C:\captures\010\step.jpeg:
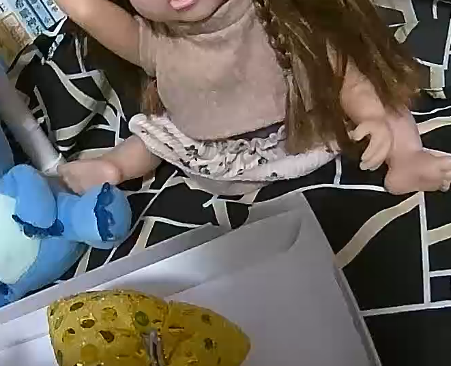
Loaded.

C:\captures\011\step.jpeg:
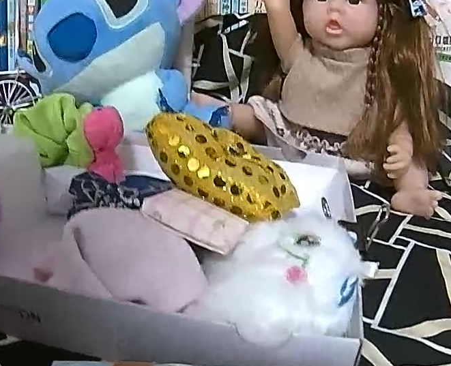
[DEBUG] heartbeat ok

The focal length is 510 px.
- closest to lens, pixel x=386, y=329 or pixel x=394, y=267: Pixel x=386, y=329.
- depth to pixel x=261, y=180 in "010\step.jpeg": 30.6 cm.
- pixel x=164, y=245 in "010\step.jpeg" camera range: 25.8 cm.
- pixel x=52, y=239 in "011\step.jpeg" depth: 27.9 cm.
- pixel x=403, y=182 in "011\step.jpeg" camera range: 40.8 cm.
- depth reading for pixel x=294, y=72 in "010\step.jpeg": 28.4 cm.
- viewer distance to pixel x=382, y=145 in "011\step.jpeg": 42.4 cm.
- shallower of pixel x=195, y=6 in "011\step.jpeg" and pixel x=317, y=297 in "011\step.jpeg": Pixel x=317, y=297 in "011\step.jpeg".
